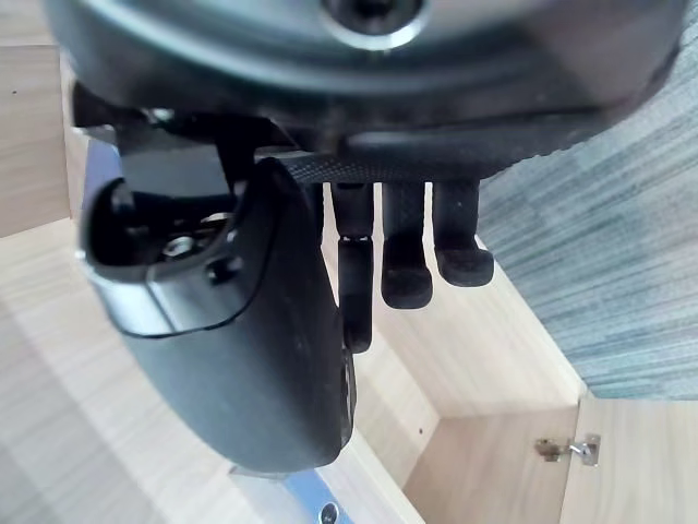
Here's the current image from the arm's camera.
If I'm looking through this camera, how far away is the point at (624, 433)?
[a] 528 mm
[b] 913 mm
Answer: [a]
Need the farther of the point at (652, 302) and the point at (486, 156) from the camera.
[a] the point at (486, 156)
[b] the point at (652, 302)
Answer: [b]
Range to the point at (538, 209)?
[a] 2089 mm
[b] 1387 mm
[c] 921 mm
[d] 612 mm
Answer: [d]
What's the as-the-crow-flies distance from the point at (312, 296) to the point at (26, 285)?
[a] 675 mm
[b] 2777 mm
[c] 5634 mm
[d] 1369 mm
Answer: [a]
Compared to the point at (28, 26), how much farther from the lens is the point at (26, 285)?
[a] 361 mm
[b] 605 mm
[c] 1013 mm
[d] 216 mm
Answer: [d]
